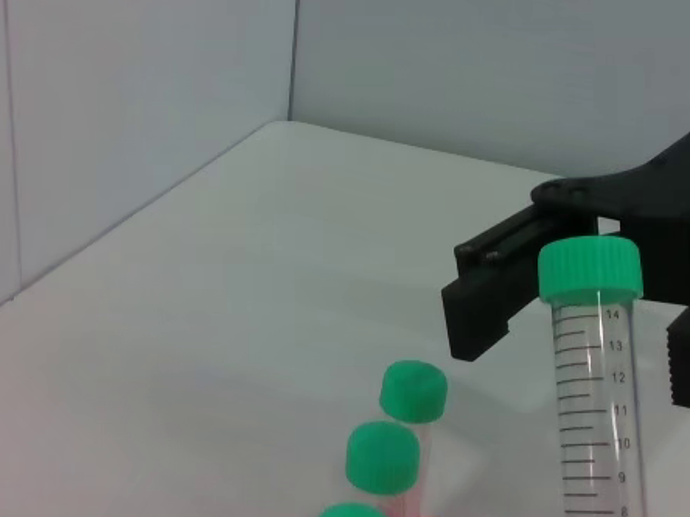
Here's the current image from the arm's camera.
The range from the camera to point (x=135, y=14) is 57.2 cm.
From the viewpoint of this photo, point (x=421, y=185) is 75.5 cm away.
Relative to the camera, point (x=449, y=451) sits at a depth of 45.6 cm.
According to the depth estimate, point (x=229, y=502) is 41.0 cm from the camera.
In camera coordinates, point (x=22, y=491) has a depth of 40.4 cm.
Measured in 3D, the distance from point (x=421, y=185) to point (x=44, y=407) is 38.4 cm.
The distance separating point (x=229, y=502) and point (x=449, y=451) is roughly 11.0 cm.
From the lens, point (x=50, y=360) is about 48.8 cm away.
